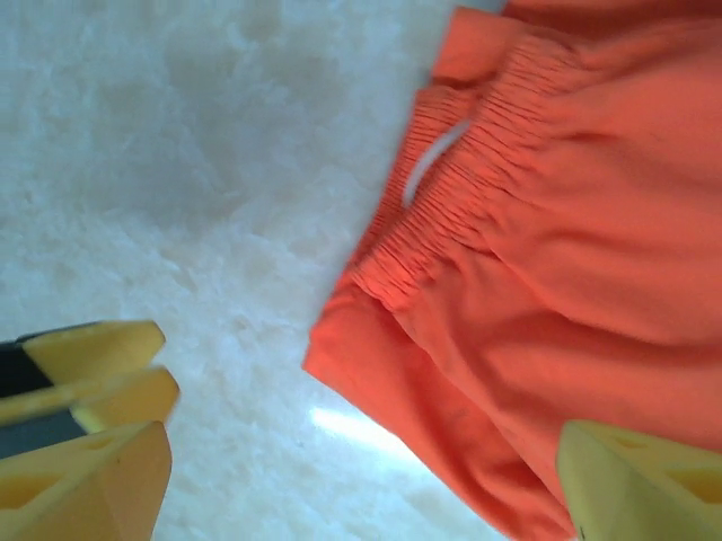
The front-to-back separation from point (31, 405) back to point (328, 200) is 18 centimetres.
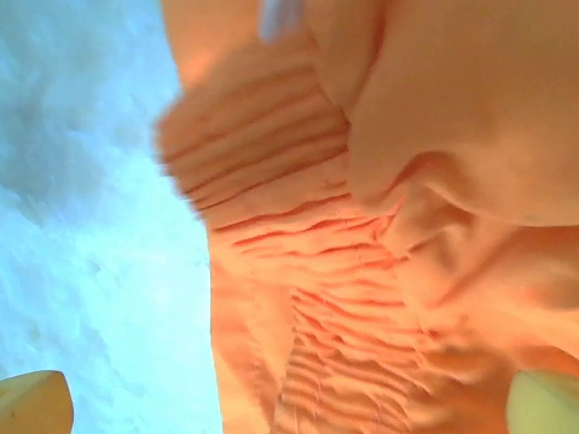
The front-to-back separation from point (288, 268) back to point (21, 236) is 17 centimetres.
